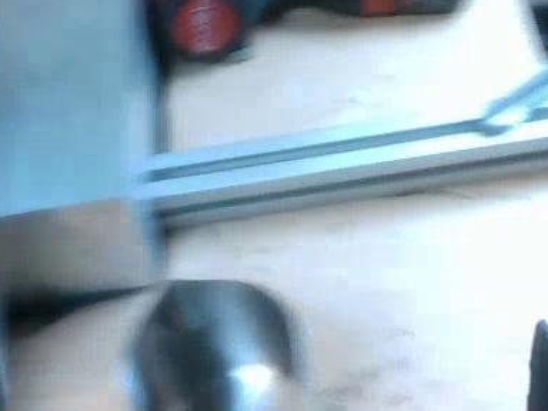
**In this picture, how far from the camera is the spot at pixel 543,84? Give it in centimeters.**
46.2 centimeters

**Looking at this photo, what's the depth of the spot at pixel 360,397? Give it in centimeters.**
40.9 centimeters

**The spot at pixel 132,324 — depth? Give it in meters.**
0.447 meters

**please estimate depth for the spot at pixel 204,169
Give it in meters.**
0.469 meters

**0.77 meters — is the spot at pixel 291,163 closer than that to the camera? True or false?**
true

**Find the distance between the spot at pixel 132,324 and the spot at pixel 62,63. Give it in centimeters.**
14.1 centimeters

